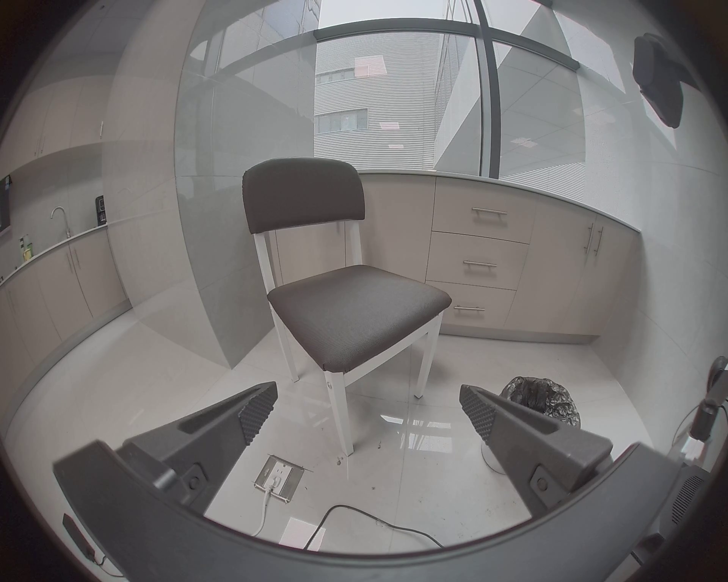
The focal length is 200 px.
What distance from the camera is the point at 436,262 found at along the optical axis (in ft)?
2.730

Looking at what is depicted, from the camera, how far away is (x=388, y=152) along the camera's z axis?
115.8cm

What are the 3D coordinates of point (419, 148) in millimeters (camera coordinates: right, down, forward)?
(368, -954, 1093)

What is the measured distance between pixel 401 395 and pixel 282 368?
527 millimetres

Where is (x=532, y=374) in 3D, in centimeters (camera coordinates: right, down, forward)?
(81.8, 40.2, 72.8)

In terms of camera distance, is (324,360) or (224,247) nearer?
(324,360)

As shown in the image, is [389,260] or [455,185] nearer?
[455,185]

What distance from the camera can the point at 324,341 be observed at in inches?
12.89

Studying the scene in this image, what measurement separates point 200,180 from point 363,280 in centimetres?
66.9

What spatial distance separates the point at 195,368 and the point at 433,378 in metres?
1.116

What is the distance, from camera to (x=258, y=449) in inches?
18.83

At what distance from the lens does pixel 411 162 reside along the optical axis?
1.159m

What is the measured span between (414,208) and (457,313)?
1.782 ft

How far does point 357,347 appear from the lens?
317 millimetres

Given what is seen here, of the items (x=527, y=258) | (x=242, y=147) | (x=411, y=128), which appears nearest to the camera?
(x=242, y=147)

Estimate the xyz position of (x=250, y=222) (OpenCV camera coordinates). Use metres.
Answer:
(-0.297, -0.183, 0.452)

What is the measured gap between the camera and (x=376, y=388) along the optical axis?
0.738 metres

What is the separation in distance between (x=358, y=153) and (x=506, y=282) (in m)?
1.233

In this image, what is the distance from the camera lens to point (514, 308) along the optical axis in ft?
2.715

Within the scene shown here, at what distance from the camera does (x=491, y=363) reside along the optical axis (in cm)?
82.5

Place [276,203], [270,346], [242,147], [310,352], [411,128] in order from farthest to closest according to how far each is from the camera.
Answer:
[411,128] → [270,346] → [242,147] → [276,203] → [310,352]

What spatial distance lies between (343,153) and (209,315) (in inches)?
50.90

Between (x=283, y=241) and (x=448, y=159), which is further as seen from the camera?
(x=448, y=159)
